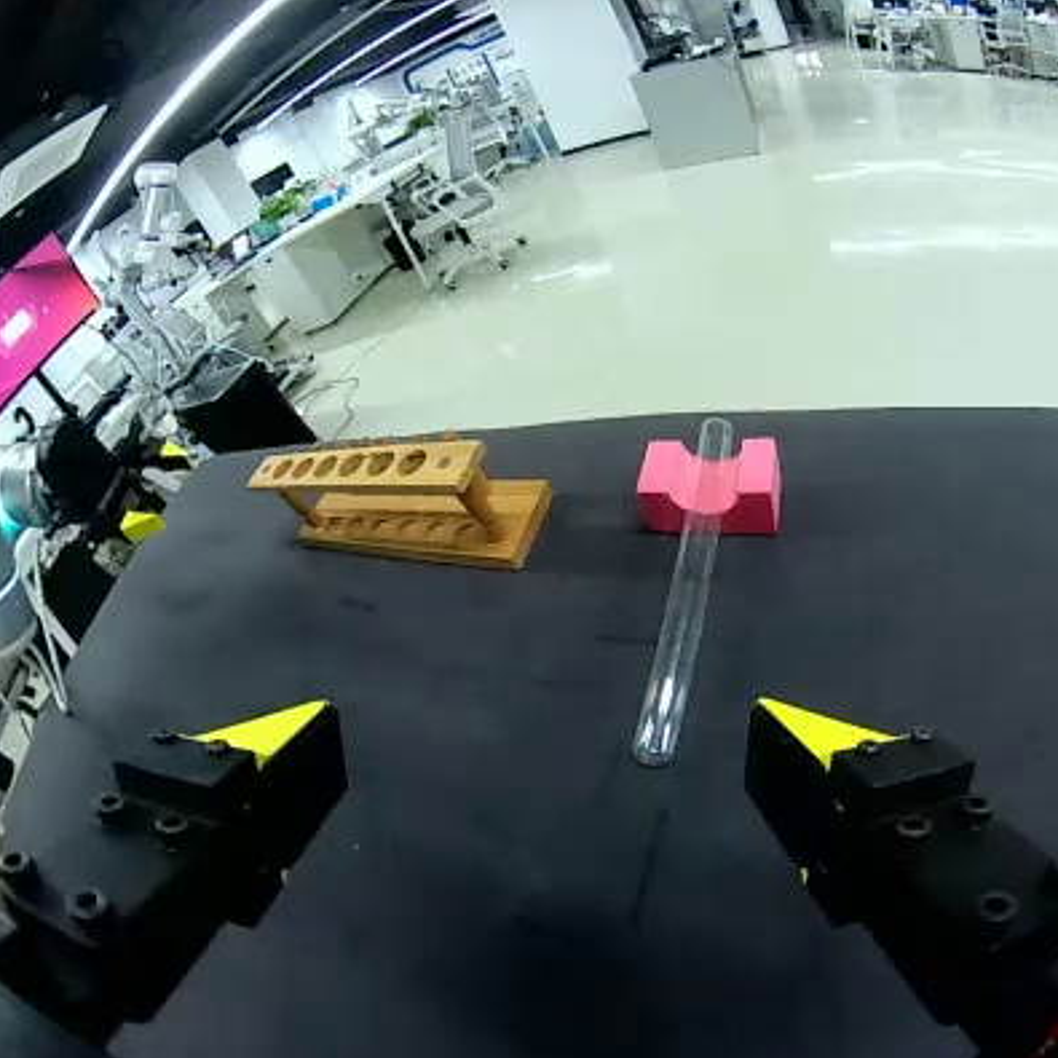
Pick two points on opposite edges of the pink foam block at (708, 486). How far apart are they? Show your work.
Real span ≈ 8.0 cm
Edges: (638, 486), (780, 486)
Span in pixels = 780 − 638 = 142 px
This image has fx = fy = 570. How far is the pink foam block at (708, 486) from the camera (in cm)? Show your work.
Depth = focal length × real span / span in pixels = 570 × 8.0 / 142 = 32.1 cm
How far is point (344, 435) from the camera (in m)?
2.38
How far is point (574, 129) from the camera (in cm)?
423.6
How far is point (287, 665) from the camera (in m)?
0.39
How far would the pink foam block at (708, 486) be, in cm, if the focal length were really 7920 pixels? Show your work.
Depth = focal length × real span / span in pixels = 7920 × 8.0 / 142 = 446.2 cm
